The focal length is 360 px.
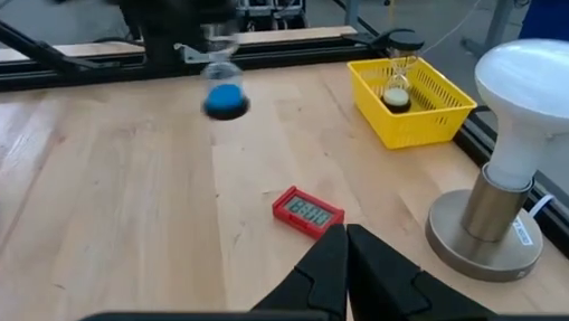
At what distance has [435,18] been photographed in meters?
3.274

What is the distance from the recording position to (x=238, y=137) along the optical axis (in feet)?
1.534

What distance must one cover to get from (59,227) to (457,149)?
1.451ft

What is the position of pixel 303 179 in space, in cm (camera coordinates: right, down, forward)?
(2.1, 2.1, 39.9)

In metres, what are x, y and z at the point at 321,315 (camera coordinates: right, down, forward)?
(0.004, 0.015, 0.035)

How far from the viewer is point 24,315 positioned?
28.1 cm

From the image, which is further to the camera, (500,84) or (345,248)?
(500,84)

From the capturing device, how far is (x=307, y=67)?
2.077ft

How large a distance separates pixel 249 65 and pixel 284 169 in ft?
0.901

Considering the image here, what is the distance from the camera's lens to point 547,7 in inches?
94.17

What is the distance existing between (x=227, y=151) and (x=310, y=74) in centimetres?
23.9

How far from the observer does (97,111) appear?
523mm

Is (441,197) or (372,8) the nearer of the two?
(441,197)

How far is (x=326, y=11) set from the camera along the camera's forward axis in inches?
131.63

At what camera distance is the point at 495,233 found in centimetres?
29.3

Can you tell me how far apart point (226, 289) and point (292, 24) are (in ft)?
6.591

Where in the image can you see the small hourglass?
(221,91)

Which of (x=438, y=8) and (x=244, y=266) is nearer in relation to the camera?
(x=244, y=266)
